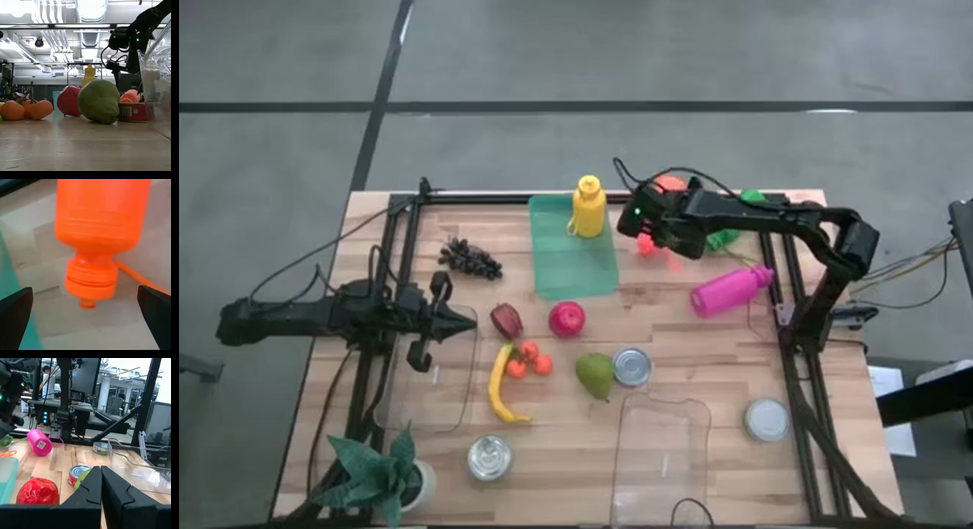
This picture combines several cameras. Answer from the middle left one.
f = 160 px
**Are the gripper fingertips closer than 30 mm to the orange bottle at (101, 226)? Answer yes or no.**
No

